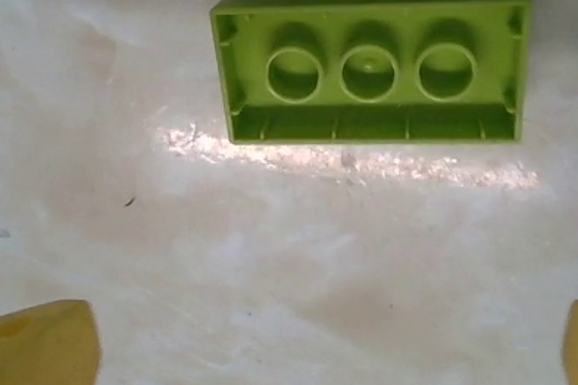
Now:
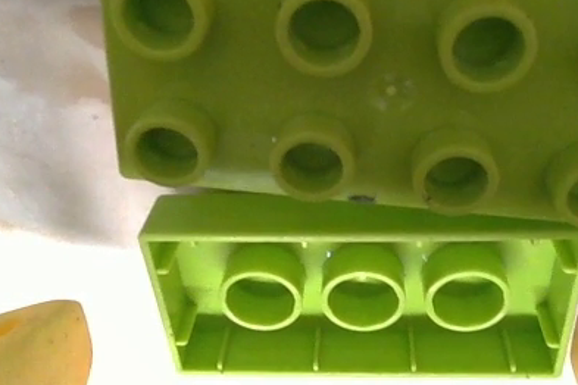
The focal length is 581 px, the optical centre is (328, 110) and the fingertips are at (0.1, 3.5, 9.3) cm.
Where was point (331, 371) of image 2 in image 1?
[346, 138]
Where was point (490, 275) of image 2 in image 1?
[459, 46]
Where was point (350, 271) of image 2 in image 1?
[358, 45]
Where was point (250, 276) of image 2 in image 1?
[286, 62]
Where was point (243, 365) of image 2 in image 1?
[280, 135]
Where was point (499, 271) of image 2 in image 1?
[466, 44]
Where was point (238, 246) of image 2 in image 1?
[278, 34]
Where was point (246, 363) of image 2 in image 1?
[282, 134]
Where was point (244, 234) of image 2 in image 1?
[282, 6]
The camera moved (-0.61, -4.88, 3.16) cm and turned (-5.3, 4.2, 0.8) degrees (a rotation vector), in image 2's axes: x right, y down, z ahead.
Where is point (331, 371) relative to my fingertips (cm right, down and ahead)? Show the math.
In image 1: (346, 138)
Lens distortion: small
Without the rotation = (346, 138) rotated by (5.3, -4.2, -0.8) degrees = (303, 84)
Disparity in y = 84 - 371 = -287 px
Pixels from centre = 84 - 110 = -26 px
Depth = (focal length * move down - pixels from centre * move ahead) / disparity = (581 * (-4.88) - (-26) * 3.16) / (-287) = (-2835.28 - (-82.16)) / (-287) = -2753.12 / (-287) = 9.6 cm
Right of the camera = (x - centre x) * depth / focal length = (331 - 328) * 9.6 / 581 = 0.0 cm
Down from the camera = (y - centre y) * depth / focal length = (371 - 110) * 9.6 / 581 = 4.3 cm
Offset = (right, down, depth) - fingertips = (0.0, 4.3, 9.6) - (0.1, 3.5, 9.3) = (-0.1, 0.8, 0.3) cm
Between the fingers? yes
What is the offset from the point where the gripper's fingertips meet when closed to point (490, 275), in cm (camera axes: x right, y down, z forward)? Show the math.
In image 1: (459, 46)
Lens distortion: small
Without the rotation = (459, 46) rotated by (5.3, -4.2, -0.8) degrees = (415, -9)
Disparity in y = -9 - 275 = -284 px
Pixels from centre = -9 - 110 = -119 px
Depth = (focal length * move down - pixels from centre * move ahead) / disparity = (581 * (-4.88) - (-119) * 3.16) / (-284) = (-2835.28 - (-376.04)) / (-284) = -2459.24 / (-284) = 8.7 cm
Right of the camera = (x - centre x) * depth / focal length = (490 - 328) * 8.7 / 581 = 2.4 cm
Down from the camera = (y - centre y) * depth / focal length = (275 - 110) * 8.7 / 581 = 2.5 cm
Offset = (right, down, depth) - fingertips = (2.4, 2.5, 8.7) - (0.1, 3.5, 9.3) = (2.3, -1.0, -0.6) cm
Between the fingers? maybe
